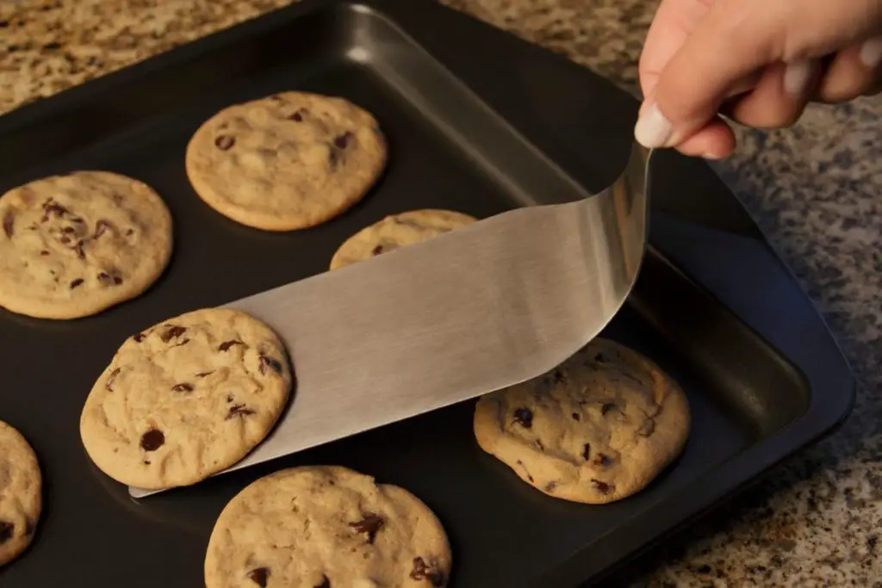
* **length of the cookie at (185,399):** 70 mm
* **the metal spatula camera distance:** 449 mm
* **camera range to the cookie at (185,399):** 453 mm
